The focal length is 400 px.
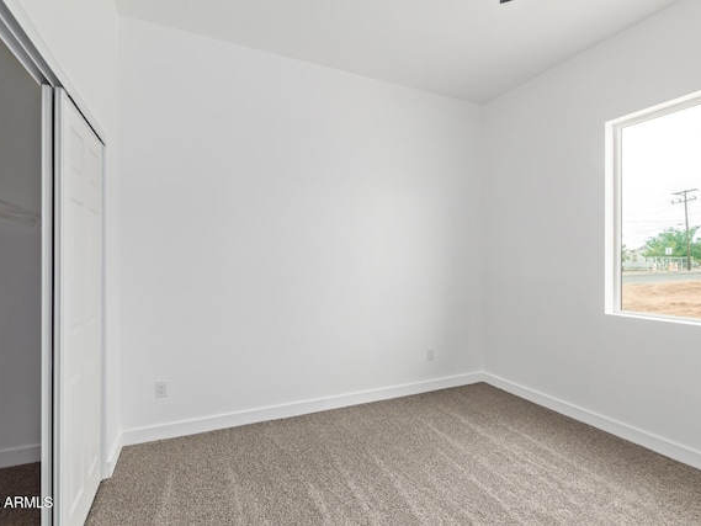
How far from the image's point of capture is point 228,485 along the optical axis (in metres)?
2.22

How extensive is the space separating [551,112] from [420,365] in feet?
8.22

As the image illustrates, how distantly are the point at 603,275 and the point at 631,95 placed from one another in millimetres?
1275

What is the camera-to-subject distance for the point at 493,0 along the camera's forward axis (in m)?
2.47

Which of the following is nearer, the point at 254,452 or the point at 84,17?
the point at 84,17

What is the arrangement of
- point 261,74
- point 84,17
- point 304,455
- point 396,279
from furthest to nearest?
point 396,279
point 261,74
point 304,455
point 84,17

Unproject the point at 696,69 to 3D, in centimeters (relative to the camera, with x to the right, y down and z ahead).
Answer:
(210, -117, 237)

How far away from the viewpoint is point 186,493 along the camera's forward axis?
215 centimetres

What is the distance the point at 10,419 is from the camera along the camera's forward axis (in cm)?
128

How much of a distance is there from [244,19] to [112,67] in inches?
35.2

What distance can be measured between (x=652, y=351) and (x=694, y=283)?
51 centimetres

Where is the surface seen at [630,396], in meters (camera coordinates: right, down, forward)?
(1.96, 0.93, 2.75)

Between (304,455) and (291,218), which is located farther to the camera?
(291,218)

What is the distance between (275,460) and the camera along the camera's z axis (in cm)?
249

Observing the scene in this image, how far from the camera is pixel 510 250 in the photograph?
149 inches

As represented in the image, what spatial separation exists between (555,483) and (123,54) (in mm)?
3771

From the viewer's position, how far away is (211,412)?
9.69 feet

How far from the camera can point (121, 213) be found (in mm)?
2701

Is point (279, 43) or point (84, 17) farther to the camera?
point (279, 43)

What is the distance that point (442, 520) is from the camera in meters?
1.91

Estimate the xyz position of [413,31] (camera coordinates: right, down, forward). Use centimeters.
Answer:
(45, -164, 282)

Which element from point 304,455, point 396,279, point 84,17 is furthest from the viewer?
point 396,279

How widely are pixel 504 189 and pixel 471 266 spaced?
2.71 ft
